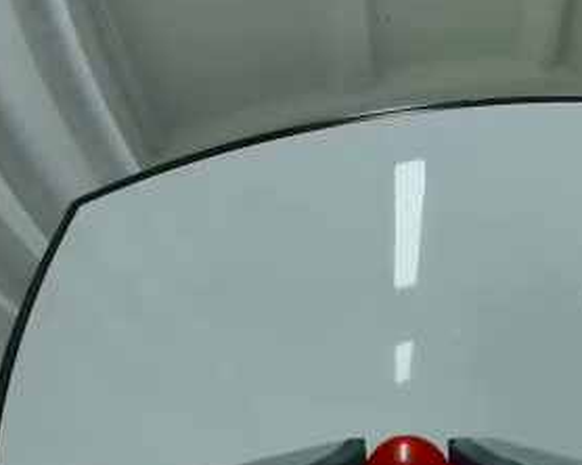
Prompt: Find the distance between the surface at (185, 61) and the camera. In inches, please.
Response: 68.2 in

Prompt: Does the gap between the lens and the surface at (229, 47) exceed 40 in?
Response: yep

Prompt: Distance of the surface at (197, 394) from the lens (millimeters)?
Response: 189 mm

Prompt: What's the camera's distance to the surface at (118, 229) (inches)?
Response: 14.6 in

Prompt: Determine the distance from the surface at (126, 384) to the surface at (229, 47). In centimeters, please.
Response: 188.3 cm

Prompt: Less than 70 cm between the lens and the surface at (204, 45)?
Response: nope

